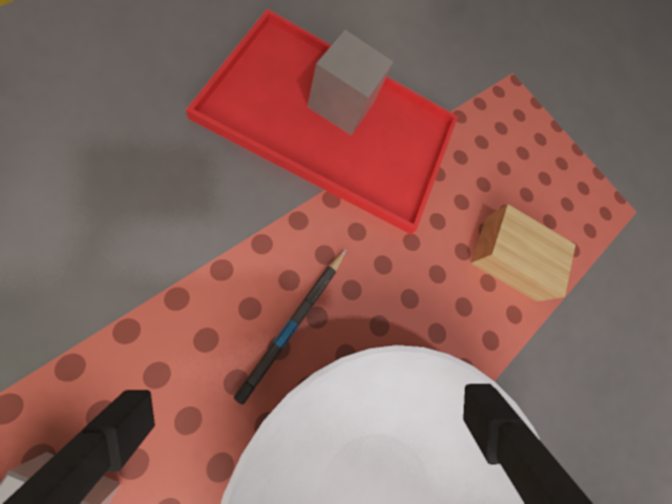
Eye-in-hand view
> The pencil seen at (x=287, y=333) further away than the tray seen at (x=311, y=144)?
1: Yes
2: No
2
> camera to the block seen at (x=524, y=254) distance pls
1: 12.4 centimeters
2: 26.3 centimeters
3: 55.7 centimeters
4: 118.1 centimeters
2
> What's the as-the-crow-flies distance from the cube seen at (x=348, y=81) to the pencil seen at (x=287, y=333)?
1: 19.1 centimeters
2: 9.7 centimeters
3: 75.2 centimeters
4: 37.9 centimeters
1
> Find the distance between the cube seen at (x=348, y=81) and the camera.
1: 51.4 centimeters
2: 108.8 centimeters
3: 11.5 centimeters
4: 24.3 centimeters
4
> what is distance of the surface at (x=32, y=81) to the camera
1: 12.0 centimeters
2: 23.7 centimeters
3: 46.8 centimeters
2
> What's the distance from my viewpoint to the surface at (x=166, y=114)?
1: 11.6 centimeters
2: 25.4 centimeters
2
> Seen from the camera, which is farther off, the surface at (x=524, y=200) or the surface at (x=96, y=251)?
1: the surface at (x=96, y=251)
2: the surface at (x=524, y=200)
2
